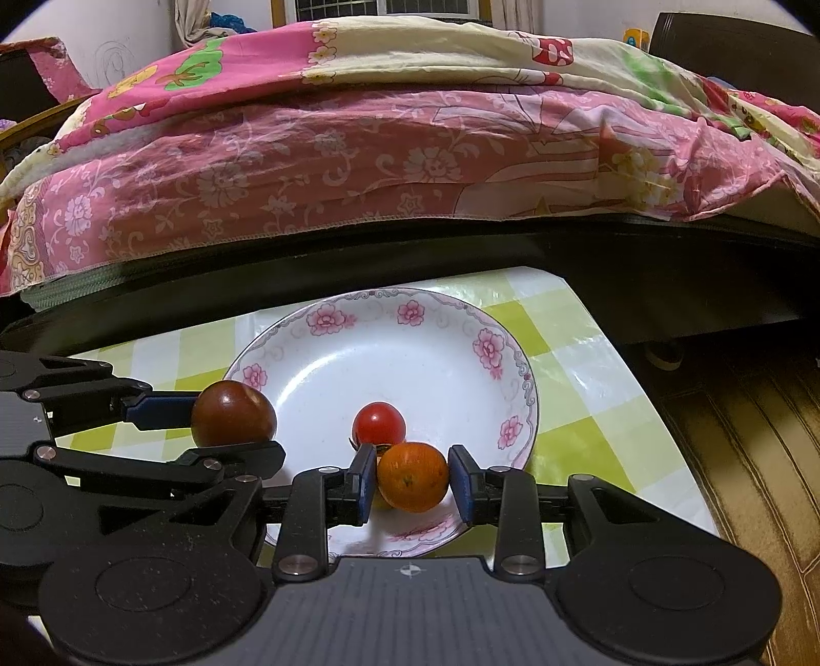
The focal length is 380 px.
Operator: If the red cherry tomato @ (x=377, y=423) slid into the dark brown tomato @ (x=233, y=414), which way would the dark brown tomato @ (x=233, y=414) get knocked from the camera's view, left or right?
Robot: left
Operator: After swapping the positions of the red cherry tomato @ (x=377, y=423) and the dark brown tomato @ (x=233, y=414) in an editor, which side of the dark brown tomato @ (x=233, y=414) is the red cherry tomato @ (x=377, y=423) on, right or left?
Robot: left
